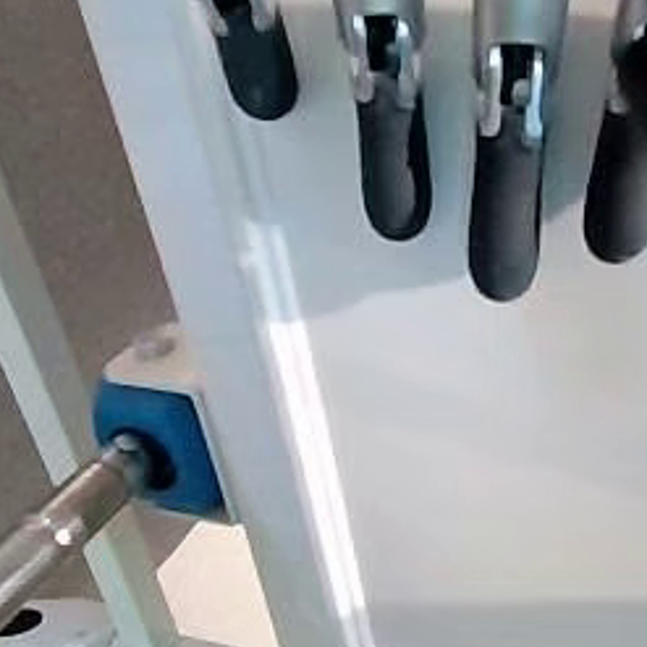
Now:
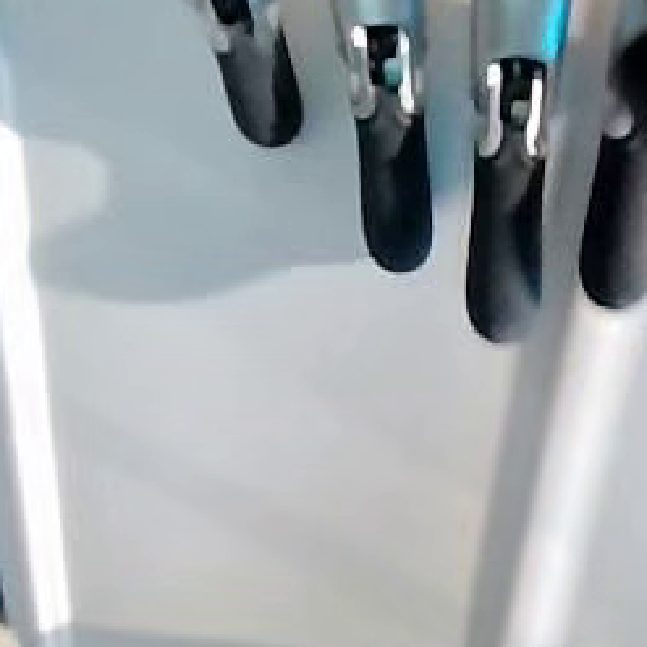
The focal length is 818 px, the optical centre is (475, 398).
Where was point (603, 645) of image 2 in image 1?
out of view
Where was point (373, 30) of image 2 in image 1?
moved
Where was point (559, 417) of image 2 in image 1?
out of view
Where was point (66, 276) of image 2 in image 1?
hidden
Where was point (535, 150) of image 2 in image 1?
moved
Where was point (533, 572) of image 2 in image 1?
out of view
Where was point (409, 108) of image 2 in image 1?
moved
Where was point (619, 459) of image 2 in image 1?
out of view
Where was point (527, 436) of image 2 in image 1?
out of view
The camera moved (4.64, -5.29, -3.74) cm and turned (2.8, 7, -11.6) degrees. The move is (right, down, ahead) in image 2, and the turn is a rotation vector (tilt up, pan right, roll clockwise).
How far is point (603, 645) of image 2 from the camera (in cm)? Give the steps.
In image 1: out of view, so can't triangulate
Estimated depth ≈ 19.5 cm
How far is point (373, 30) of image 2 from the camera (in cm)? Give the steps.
In image 1: it moved, so can't triangulate
Estimated depth ≈ 12.9 cm
